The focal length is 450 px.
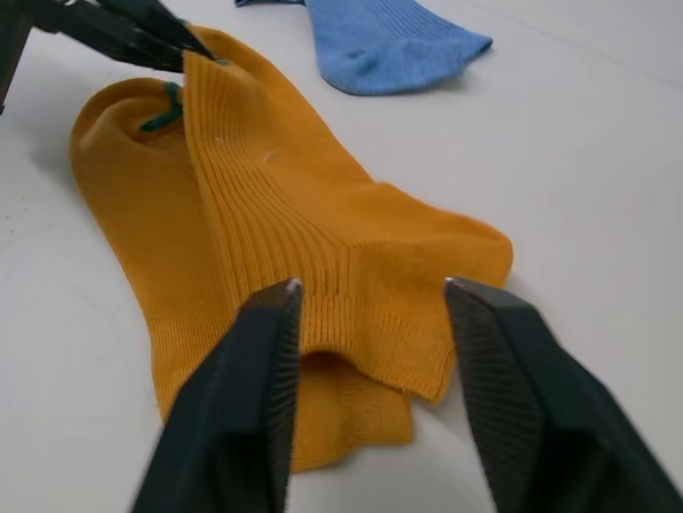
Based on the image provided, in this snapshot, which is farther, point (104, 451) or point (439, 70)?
point (439, 70)

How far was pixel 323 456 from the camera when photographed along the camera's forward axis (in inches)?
4.94

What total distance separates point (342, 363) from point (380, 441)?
0.082 feet

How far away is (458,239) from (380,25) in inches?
6.90

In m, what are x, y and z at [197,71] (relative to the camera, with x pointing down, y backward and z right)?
(-0.073, -0.175, -0.057)

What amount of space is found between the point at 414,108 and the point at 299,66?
0.074 metres

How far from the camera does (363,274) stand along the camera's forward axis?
0.148 m

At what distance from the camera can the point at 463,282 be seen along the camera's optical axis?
0.097m

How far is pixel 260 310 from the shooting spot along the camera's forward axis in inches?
2.97

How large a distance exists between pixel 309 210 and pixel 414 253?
0.043m

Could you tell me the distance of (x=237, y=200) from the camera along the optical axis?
0.158 meters

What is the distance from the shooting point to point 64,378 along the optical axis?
143 mm

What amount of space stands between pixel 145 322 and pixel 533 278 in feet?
0.460

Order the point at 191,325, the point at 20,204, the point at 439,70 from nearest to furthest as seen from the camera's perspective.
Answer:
the point at 191,325 → the point at 20,204 → the point at 439,70

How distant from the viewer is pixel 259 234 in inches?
5.87

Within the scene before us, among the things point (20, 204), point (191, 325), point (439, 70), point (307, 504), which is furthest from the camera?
point (439, 70)

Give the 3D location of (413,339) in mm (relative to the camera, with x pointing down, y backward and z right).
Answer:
(26, -142, 23)

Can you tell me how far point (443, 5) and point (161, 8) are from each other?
0.201 meters

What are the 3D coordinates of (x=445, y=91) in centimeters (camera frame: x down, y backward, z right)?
(-8.8, -23.7, 5.5)

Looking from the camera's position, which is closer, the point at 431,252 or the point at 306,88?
the point at 431,252

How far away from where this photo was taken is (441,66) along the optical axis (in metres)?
0.238

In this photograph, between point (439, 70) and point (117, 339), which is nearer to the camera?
point (117, 339)

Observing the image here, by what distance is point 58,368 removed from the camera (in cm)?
14.5
